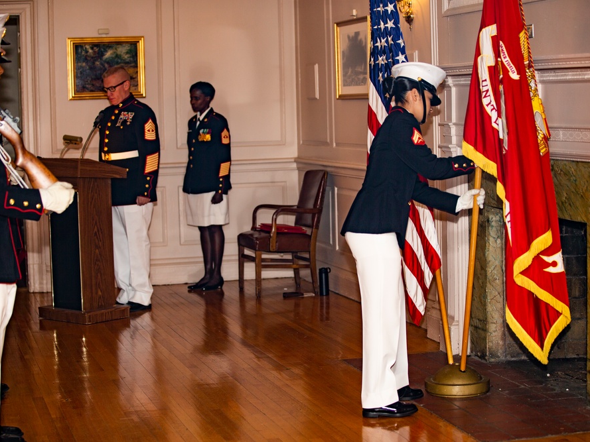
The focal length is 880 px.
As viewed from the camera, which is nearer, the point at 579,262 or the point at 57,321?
the point at 579,262

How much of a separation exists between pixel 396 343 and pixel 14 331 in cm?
346

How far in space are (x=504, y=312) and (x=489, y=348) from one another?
0.23 meters

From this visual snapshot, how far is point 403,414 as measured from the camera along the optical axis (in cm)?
435

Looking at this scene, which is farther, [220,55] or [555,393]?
[220,55]

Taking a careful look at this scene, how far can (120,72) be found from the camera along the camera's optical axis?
721 cm

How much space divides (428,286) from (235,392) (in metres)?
1.22

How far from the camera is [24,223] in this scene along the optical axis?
8.75 meters

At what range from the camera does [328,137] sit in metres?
8.05

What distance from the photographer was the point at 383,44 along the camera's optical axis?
5.40 metres

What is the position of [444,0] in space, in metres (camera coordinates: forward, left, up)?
(5.65, -0.96, 1.42)

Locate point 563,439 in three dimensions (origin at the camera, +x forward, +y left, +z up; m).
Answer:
(3.97, -1.21, -0.99)

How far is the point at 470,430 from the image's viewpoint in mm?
4142

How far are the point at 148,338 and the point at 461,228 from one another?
2.37 metres

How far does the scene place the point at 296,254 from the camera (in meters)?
8.14

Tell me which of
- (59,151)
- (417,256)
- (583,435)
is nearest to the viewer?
(583,435)

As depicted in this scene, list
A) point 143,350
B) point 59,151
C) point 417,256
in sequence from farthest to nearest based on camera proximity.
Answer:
point 59,151 → point 143,350 → point 417,256

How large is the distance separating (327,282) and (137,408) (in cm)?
340

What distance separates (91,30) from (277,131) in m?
2.02

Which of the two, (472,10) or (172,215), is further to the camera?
(172,215)

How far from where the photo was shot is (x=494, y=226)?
5.28m

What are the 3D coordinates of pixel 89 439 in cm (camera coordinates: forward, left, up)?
(419, 97, -104)

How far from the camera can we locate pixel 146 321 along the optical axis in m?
6.90
